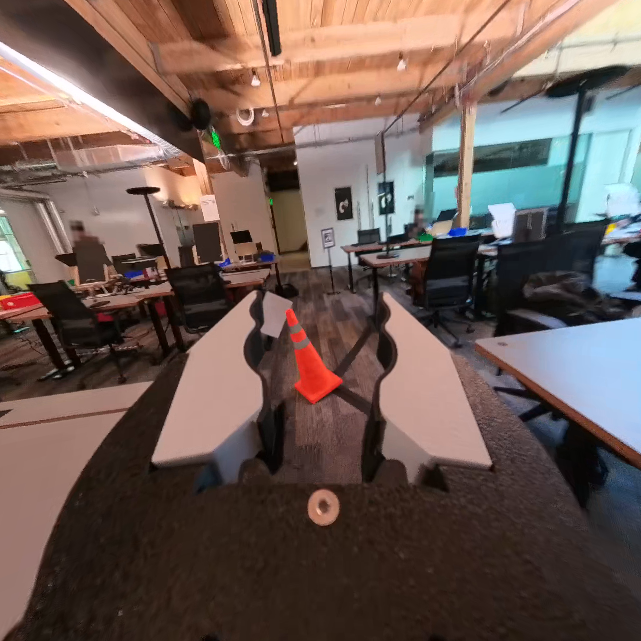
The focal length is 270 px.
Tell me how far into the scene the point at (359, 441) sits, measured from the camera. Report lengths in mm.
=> Approx. 1593 millimetres
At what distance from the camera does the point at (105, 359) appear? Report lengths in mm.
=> Approx. 3237 millimetres
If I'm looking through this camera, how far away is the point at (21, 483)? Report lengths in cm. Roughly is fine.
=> Approx. 63 centimetres
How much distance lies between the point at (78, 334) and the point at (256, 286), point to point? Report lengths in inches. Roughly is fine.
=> Approx. 72 inches
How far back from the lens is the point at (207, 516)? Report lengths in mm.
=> Approx. 48 millimetres
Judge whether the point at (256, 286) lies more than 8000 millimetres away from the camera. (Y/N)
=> N
